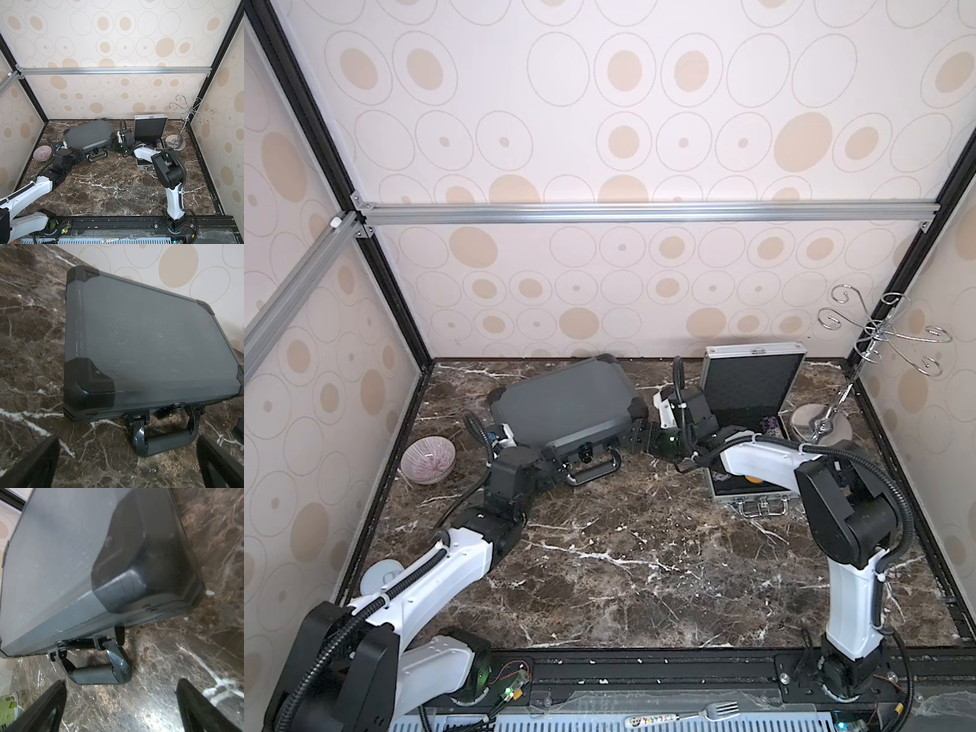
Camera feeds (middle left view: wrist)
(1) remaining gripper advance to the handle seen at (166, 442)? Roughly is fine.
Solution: Approximately 8cm.
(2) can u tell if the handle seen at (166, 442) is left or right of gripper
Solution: Right.
